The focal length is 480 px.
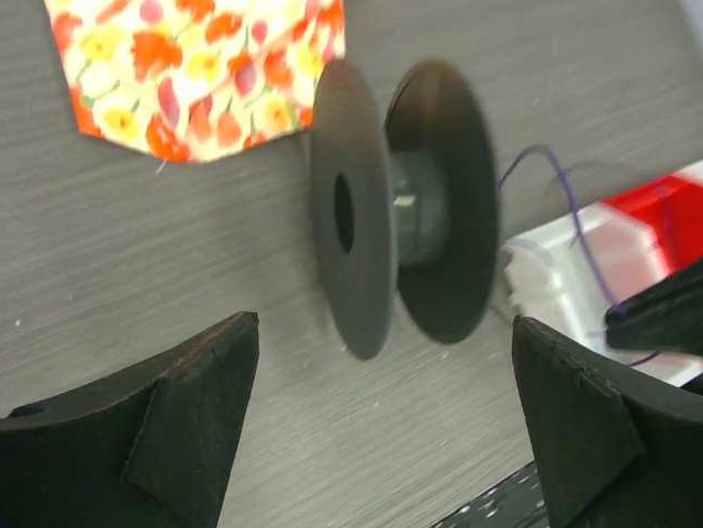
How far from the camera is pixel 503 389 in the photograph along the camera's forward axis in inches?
17.45

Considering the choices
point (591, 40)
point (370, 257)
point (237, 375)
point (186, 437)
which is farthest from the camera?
point (591, 40)

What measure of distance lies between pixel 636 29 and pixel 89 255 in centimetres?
65.3

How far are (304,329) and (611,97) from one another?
17.56 inches

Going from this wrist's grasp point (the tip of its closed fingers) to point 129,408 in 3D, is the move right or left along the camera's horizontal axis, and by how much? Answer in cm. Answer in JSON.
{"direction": "left", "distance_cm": 4.7}

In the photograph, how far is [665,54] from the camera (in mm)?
569

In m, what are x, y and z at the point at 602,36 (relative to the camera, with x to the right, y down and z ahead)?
(0.302, -0.274, 0.546)

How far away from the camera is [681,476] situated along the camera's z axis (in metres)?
0.059

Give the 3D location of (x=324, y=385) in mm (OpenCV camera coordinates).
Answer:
(-22, 103, 405)

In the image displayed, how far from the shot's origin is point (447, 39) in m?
0.490

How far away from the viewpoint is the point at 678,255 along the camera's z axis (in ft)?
1.669

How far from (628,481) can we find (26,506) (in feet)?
0.282

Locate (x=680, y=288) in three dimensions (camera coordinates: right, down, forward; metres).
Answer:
(0.120, 0.009, 0.163)

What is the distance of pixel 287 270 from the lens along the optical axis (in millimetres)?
413

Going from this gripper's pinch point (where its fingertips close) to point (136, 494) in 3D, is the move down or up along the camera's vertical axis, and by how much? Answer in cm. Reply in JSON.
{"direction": "down", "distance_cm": 1.9}

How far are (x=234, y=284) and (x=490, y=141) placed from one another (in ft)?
0.793

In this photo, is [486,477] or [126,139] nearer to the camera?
[126,139]

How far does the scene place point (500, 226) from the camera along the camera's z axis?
0.821 ft

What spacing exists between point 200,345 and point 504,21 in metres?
0.531

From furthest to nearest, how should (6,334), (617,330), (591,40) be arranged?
1. (591,40)
2. (6,334)
3. (617,330)

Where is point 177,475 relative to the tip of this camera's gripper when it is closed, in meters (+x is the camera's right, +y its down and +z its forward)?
(-0.044, 0.023, -0.053)

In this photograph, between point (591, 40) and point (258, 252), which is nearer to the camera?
point (258, 252)

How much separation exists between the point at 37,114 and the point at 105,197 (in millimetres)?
80

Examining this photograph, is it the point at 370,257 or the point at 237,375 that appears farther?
the point at 370,257

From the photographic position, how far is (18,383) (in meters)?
0.355

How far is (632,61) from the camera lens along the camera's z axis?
0.553 m

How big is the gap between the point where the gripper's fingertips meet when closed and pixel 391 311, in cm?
10.4
